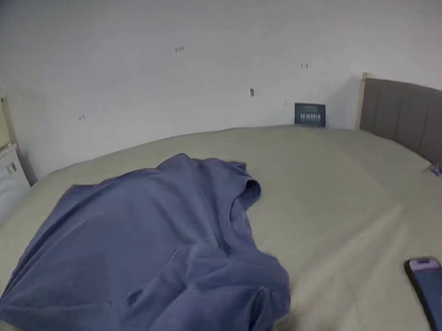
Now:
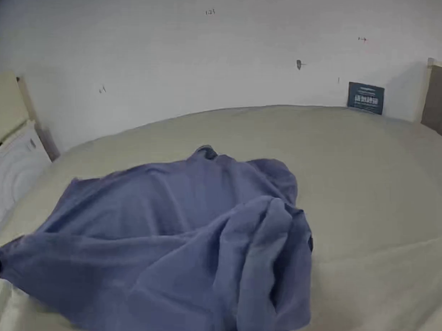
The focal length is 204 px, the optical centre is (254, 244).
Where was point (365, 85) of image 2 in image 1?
[309, 104]
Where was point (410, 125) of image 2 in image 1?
[349, 131]
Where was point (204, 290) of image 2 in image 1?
[192, 226]
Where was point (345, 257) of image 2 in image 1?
[286, 210]
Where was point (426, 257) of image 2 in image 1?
[349, 206]
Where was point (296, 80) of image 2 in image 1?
[249, 105]
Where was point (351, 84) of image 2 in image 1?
[296, 104]
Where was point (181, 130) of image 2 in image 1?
[155, 151]
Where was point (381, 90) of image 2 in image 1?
[323, 106]
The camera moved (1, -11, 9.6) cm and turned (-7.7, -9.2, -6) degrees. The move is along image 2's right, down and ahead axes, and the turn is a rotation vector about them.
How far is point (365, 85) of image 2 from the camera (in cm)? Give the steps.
In image 1: (309, 104)
Lens distortion: too large to triangulate
Depth by eye ≈ 62.6 cm
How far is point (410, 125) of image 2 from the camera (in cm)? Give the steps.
In image 1: (349, 131)
Lens distortion: too large to triangulate
Depth by eye ≈ 55.2 cm
